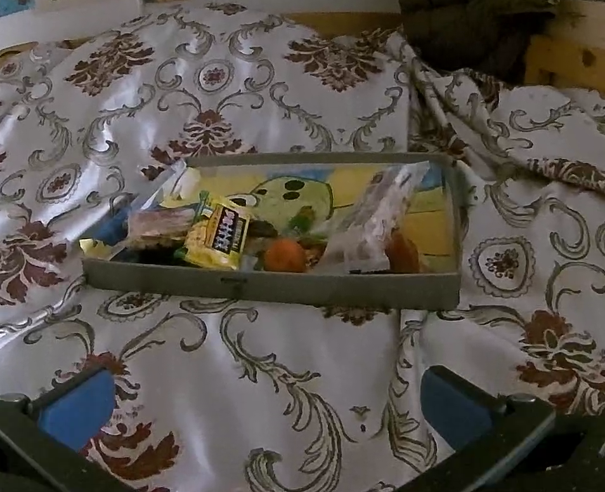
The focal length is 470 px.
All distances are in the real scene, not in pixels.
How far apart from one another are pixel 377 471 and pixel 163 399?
0.511 ft

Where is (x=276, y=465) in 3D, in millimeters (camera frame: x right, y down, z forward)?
(-14, 135, 270)

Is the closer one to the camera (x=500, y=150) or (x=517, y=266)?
(x=517, y=266)

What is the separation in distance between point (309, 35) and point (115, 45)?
361mm

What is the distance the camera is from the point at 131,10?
1088 millimetres

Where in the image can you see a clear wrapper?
(373, 214)

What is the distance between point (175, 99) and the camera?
707 millimetres

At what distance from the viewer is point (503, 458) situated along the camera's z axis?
66 mm

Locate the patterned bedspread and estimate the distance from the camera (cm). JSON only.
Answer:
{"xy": [199, 358], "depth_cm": 34.5}

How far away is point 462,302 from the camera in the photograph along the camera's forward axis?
38.7 centimetres

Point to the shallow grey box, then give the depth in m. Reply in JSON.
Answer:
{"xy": [262, 285], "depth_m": 0.394}

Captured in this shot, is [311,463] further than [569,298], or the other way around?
[569,298]

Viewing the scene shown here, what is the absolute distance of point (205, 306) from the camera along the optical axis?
0.397 metres

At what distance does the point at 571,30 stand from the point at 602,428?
73.7 centimetres

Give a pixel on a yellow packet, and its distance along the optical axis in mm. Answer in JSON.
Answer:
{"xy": [221, 237], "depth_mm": 429}

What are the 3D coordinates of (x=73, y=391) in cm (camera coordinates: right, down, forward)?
(-5.4, 3.4, 9.9)

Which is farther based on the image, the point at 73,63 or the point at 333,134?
the point at 73,63

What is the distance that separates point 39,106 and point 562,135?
0.788 metres

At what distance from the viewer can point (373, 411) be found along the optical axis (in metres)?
0.298

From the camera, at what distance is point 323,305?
39.1cm

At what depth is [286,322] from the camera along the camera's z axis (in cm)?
37.8
